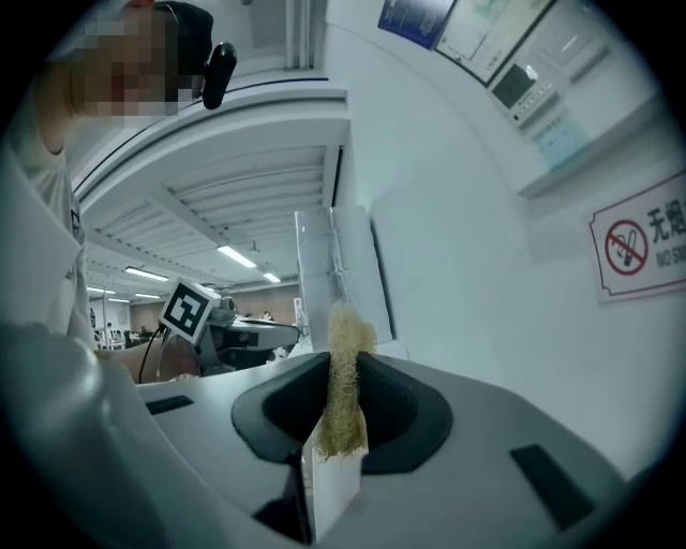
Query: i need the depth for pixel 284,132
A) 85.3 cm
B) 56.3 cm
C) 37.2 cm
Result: A)
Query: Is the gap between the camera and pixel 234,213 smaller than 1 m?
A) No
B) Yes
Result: A)
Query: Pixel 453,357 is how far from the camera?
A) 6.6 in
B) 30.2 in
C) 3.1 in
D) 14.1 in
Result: D)
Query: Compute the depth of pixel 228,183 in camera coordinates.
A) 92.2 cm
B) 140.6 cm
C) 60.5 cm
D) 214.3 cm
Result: B)
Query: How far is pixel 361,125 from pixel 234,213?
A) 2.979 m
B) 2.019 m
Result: B)
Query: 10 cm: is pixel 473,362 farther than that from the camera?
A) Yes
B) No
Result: A)
